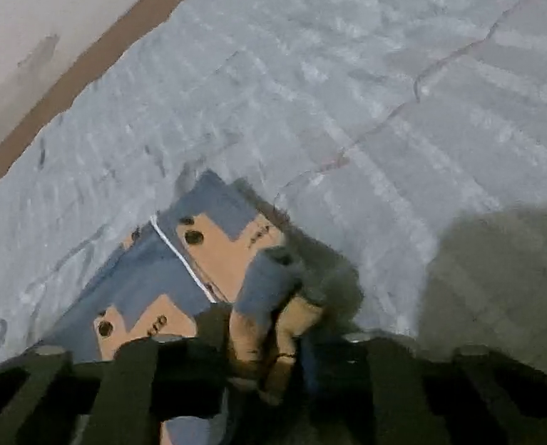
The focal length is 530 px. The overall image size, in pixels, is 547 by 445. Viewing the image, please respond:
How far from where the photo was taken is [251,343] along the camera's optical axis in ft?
0.387

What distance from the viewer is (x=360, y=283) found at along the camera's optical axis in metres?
0.153

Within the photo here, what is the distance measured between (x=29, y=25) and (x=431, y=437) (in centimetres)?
147.5

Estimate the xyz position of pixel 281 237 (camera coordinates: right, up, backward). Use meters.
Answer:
(0.003, -0.005, -0.179)

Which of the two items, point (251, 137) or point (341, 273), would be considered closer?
point (341, 273)

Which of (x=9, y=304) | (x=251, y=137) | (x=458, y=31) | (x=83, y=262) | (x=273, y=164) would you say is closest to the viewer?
(x=458, y=31)

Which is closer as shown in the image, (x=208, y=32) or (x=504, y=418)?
(x=504, y=418)

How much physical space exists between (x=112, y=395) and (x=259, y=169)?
0.182 m

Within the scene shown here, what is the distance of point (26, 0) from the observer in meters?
1.219

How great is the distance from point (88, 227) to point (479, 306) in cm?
29.5

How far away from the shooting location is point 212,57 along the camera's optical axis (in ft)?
1.309

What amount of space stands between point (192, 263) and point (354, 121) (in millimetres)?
89

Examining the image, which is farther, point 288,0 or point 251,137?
point 288,0

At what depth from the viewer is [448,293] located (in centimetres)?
12.6

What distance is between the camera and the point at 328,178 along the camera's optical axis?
20.4cm

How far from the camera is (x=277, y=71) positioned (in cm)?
31.4

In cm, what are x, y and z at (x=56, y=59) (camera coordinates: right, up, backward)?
(-59.3, 43.8, -132.6)

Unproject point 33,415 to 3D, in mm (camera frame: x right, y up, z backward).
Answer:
(-35, -29, -69)

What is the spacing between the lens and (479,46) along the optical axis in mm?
185

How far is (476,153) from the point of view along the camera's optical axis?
5.78 inches

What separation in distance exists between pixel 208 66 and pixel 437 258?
0.304 metres

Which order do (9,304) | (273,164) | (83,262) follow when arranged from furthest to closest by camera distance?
(9,304) → (83,262) → (273,164)

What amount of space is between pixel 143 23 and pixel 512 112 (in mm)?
1021
